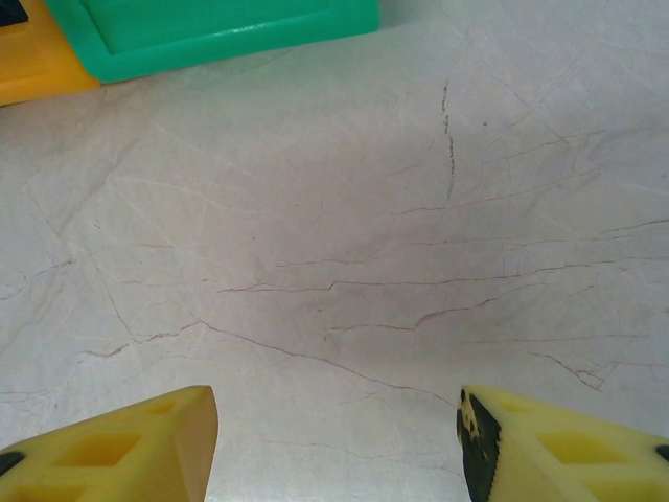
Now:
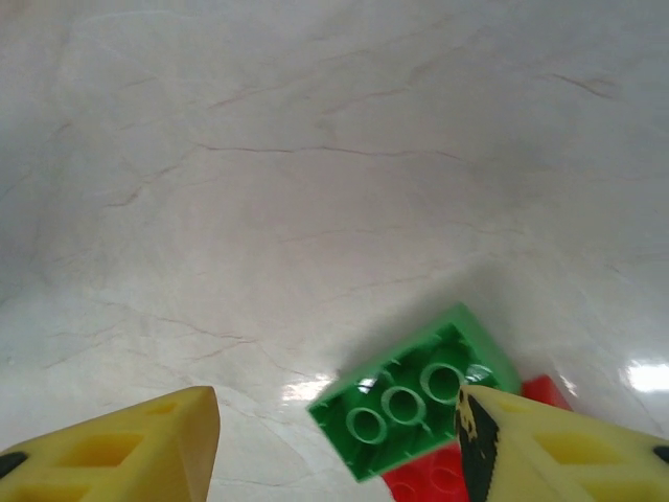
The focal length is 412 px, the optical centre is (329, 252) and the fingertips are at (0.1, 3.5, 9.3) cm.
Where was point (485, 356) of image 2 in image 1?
out of view
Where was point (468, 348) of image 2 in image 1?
out of view
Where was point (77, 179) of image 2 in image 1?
[62, 316]
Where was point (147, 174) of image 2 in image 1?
[139, 333]
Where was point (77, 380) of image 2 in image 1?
out of view
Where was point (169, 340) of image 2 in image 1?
out of view
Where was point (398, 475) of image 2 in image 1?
out of view
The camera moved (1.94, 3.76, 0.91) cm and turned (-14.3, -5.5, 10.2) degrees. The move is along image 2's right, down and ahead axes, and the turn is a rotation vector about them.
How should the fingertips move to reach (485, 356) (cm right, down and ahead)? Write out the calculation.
Match in image 1: out of view, so can't triangulate
Depth by eye: about 12.0 cm
Right of the camera = (x - centre x) * depth / focal length = (485 - 329) * 12.0 / 412 = 4.5 cm
Down from the camera = (y - centre y) * depth / focal length = (356 - 252) * 12.0 / 412 = 3.0 cm
Offset = (right, down, depth) - fingertips = (4.5, 3.0, 12.0) - (0.1, 3.5, 9.3) = (4.4, -0.5, 2.7) cm
Between the fingers? no
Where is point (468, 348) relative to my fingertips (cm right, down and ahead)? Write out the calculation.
Match in image 1: out of view, so can't triangulate
Depth by eye: about 12.5 cm
Right of the camera = (x - centre x) * depth / focal length = (468 - 329) * 12.5 / 412 = 4.2 cm
Down from the camera = (y - centre y) * depth / focal length = (348 - 252) * 12.5 / 412 = 2.9 cm
Offset = (right, down, depth) - fingertips = (4.2, 2.9, 12.5) - (0.1, 3.5, 9.3) = (4.1, -0.6, 3.2) cm
Between the fingers? no
